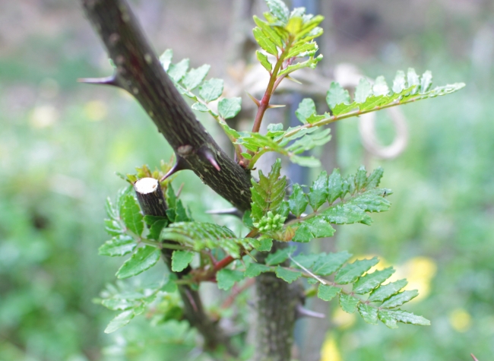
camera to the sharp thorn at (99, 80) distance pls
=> ~0.223 m
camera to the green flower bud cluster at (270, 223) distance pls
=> ~0.219 m
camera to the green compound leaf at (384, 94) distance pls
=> ~0.238 m
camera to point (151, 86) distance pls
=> ~0.195 m
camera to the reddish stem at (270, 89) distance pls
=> ~0.217 m
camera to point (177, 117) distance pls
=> ~0.204 m
